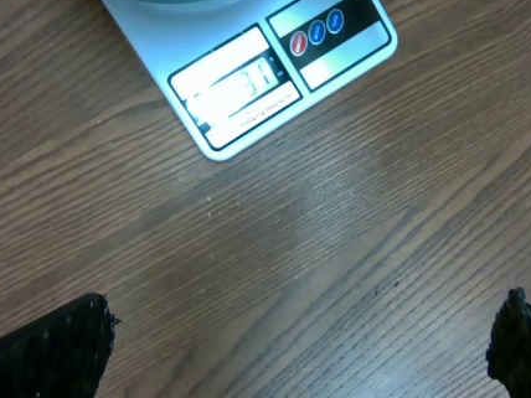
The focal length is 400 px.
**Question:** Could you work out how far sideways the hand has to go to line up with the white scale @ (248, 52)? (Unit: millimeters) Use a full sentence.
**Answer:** Lining my fingers up with the white scale @ (248, 52) takes a sideways move of 38mm to the left.

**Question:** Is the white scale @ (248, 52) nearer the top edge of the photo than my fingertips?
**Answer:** Yes.

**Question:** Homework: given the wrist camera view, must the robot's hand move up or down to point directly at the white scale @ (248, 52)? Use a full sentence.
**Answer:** In the wrist camera image, pointing straight at the white scale @ (248, 52) requires the gripper to move up.

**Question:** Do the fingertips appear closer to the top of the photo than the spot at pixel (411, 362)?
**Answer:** Yes.

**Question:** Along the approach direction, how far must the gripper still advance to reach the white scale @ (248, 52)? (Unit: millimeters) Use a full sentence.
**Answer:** Counting only the direction the gripper points, the white scale @ (248, 52) is ahead of the jaw tips by 195mm.

